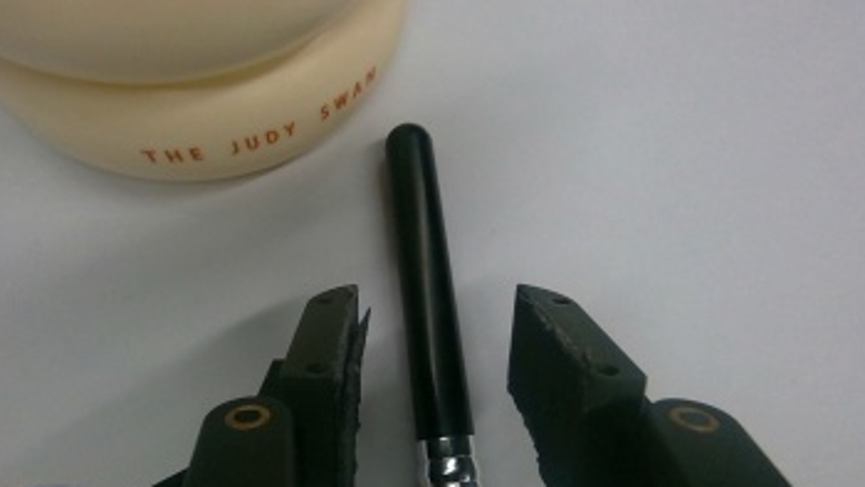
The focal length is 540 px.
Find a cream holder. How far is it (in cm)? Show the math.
Position in the image: (221, 127)
Opposite edges: (21, 119), (380, 79)
Apparent size = sqrt((380 - 21)^2 + (119 - 79)^2) = 361 px
Actual size ≈ 7.6 cm
Depth = focal length * actual size / apparent size = 540 * 7.6 / 361 = 11.4 cm
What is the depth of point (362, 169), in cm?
13.4
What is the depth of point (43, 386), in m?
0.114
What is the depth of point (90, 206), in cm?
12.7
